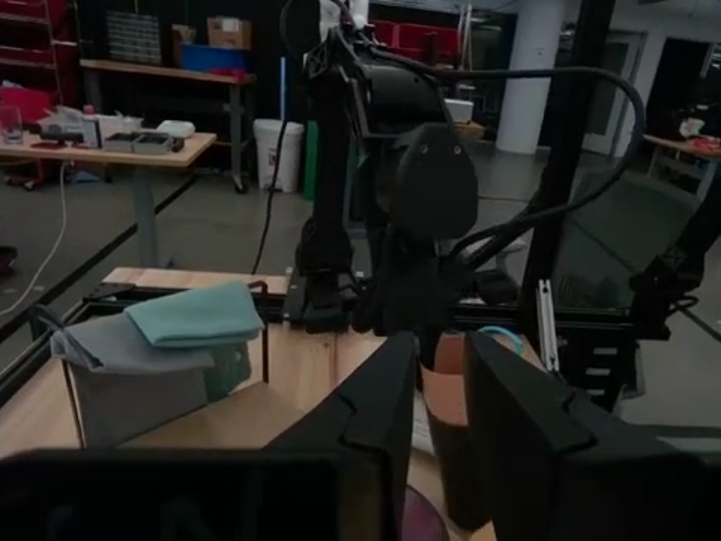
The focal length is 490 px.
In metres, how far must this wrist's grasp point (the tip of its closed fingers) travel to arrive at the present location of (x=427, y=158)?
0.235

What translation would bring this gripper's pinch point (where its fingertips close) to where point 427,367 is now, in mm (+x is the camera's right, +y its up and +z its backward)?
(43, -70, -341)

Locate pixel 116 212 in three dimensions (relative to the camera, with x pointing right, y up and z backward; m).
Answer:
(-1.873, 0.445, -3.917)

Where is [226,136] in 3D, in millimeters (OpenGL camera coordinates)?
(-1336, 1347, -5016)

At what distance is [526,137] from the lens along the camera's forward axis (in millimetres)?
5742

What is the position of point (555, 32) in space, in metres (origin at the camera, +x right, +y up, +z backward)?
(2.256, 2.762, -5.454)

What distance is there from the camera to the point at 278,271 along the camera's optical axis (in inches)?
124.82

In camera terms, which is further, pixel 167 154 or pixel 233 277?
pixel 167 154

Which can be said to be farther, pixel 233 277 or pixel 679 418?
pixel 679 418

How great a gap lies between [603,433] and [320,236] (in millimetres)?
704

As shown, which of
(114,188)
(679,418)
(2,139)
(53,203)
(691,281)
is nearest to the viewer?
(691,281)

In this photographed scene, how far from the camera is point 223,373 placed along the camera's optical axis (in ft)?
1.901

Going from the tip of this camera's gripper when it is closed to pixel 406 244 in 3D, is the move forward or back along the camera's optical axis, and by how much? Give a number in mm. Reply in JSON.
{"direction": "forward", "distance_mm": 266}

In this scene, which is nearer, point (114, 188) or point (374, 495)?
point (374, 495)

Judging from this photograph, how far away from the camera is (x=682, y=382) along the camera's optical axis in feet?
7.496

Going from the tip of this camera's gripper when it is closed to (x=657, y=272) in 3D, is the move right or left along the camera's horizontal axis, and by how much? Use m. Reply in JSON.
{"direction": "right", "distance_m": 0.509}

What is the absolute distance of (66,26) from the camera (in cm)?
448.2

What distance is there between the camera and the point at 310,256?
0.773 m

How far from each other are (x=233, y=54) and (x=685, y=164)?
15.946 ft

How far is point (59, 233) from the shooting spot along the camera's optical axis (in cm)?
344.8

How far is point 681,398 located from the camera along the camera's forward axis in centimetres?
215.1

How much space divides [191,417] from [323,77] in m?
0.415

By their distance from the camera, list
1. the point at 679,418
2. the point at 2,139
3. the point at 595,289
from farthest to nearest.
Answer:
the point at 2,139 > the point at 679,418 > the point at 595,289

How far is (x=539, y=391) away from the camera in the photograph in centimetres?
7.3

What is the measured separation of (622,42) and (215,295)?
250.51 inches

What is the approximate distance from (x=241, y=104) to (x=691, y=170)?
4731 mm

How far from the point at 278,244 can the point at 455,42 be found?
8.417ft
